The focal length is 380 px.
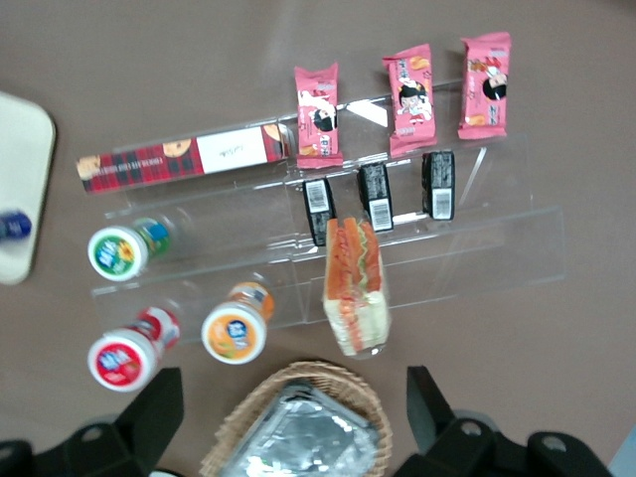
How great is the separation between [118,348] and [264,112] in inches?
13.54

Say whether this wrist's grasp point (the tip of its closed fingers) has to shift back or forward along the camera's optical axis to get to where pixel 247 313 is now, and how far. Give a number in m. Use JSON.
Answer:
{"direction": "forward", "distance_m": 0.184}

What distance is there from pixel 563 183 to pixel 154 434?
0.59 metres

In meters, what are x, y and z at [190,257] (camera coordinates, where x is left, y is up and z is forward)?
(0.195, -0.028, 0.564)

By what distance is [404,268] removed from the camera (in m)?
0.56

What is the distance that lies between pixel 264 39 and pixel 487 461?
0.54 metres

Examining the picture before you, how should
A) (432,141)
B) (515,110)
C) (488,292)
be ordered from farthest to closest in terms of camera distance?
(488,292) > (515,110) > (432,141)

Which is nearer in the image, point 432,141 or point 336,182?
point 432,141

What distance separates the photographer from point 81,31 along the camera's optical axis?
0.51m

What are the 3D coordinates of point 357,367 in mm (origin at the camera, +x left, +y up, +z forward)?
(-54, -198, 592)

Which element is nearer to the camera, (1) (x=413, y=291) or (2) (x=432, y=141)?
(2) (x=432, y=141)

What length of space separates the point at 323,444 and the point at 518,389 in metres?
0.31

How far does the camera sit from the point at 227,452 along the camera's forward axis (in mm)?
589

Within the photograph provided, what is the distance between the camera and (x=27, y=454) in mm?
92

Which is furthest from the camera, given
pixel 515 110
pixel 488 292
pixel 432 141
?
pixel 488 292

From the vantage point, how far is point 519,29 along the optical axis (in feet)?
1.64

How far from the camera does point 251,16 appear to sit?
50.4cm

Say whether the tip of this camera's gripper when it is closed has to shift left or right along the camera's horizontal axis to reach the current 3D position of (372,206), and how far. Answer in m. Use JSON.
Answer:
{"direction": "right", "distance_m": 0.062}

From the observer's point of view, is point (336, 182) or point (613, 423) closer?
point (336, 182)

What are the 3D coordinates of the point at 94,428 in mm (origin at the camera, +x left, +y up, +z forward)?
(58, -49, 97)

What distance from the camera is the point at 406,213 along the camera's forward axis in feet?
1.80

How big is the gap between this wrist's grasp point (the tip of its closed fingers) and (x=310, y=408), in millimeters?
433

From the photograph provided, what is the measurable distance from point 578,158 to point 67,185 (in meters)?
0.73

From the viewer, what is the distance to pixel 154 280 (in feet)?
1.87

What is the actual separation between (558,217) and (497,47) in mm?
255

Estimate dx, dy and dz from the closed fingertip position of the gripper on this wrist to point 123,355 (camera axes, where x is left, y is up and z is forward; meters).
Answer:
(0.172, -0.053, 0.193)

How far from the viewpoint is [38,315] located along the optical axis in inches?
23.15
